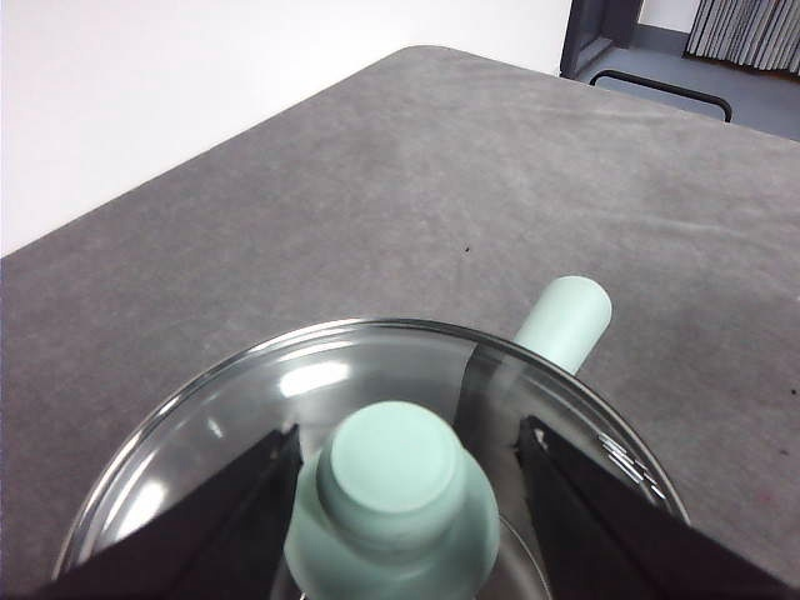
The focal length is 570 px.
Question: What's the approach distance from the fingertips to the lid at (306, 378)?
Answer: 7.1 centimeters.

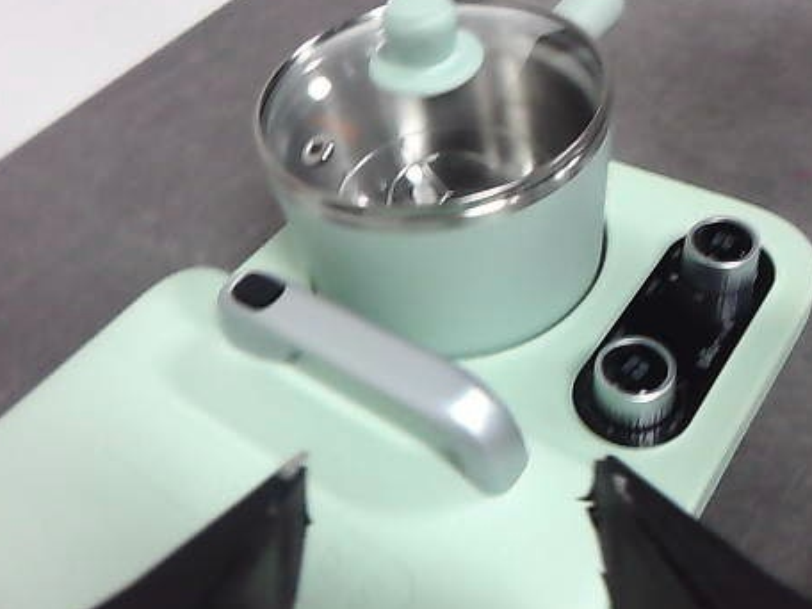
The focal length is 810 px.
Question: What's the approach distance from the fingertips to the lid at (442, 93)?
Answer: 25.4 centimeters.

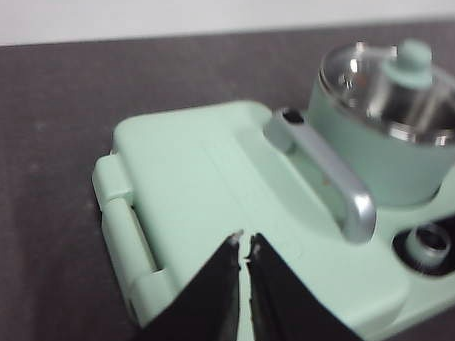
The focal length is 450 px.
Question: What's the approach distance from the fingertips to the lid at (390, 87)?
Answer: 31.9 centimeters.

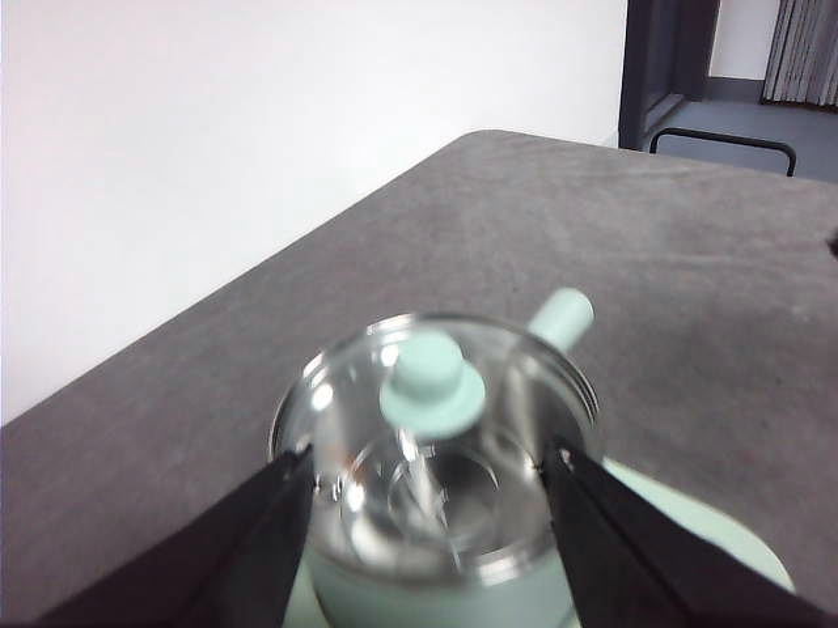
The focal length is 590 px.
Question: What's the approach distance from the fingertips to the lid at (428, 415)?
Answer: 12.7 centimeters.

